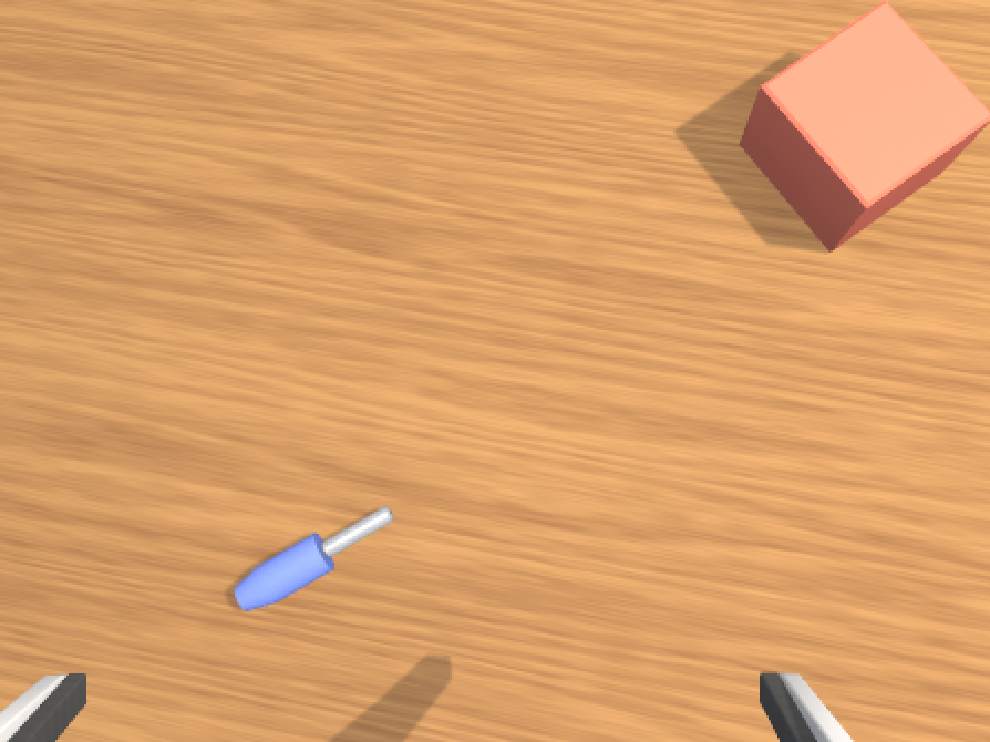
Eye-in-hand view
By how much should the gripper move forward to bring its tips level with the block? -> around 3.8 inches
By how much should the gripper move forward to bring its tips level with the plug? -> around 4.0 inches
By how much should the gripper move forward to bring its tips level with the surface at (342, 433)? -> around 4.7 inches
up/down in my cam frame to face the block -> up
Need the vertical delta between the gripper's pointing axis and the surface at (342, 433) in tool coordinates. -> up 0.2 inches
what sideways move puts the gripper in line with the surface at (342, 433)? -> left 1.2 inches
Relative to the gripper, how far over to the left or right is the block? -> right 3.6 inches
